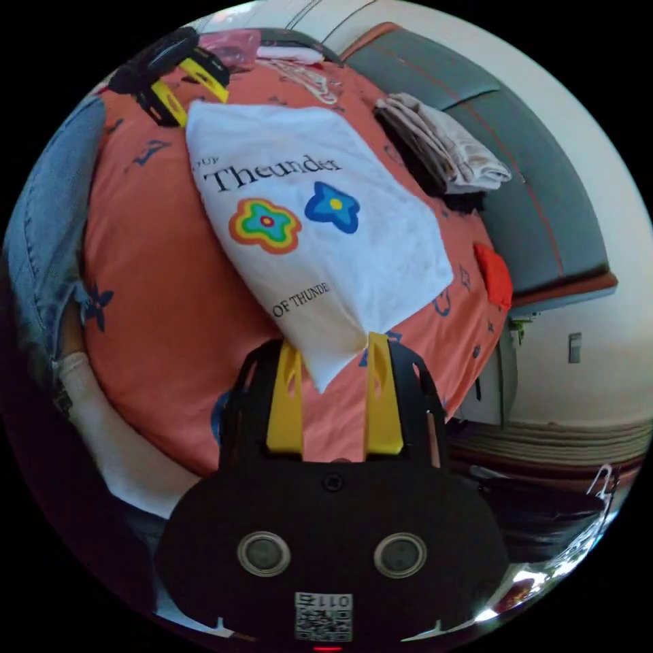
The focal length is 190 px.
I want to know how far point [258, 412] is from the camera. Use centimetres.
around 6.9 cm

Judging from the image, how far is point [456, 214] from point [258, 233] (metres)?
around 0.682 m

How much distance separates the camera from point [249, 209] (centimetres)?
around 14.9 cm

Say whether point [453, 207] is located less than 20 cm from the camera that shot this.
nope

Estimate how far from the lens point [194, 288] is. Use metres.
around 0.147 m

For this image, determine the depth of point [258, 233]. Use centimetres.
around 14.7 cm

